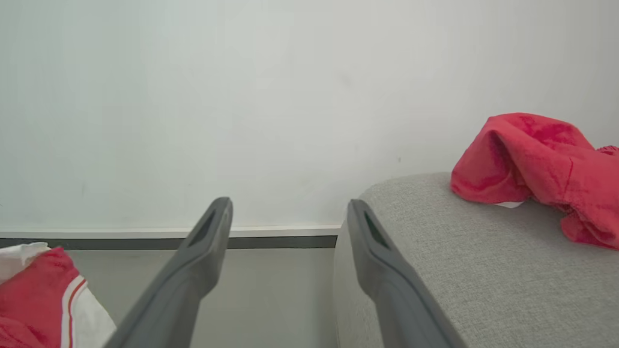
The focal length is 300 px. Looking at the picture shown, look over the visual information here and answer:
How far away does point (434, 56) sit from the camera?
0.580m

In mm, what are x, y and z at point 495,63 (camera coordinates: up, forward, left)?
(215, 590, -362)

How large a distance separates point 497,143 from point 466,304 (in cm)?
15.9

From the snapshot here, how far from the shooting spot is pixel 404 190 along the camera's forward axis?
15.71 inches

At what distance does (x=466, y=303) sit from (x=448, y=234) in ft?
0.272

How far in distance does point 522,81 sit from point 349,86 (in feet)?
1.150

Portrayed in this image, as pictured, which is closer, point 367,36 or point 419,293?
point 419,293

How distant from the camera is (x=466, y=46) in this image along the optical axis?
22.61 inches

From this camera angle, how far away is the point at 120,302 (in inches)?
24.29

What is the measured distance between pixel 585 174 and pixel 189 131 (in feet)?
2.075

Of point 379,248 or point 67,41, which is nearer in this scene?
point 379,248

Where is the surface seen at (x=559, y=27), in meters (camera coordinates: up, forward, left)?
(0.276, 0.562, -0.471)

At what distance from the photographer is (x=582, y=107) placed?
634 mm

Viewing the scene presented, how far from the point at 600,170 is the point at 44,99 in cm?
89.4

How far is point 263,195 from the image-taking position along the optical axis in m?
0.708

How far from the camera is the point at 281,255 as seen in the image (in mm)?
762

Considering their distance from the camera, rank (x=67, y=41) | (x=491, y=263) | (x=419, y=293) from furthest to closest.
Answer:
(x=67, y=41), (x=491, y=263), (x=419, y=293)

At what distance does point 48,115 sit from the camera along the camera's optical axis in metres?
0.600

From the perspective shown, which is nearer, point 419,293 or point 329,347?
point 419,293

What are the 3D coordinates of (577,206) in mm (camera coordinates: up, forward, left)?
(-26, 237, -217)

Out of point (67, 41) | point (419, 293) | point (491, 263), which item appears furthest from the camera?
point (67, 41)

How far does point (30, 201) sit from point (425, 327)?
980 millimetres

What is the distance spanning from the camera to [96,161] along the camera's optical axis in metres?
0.651
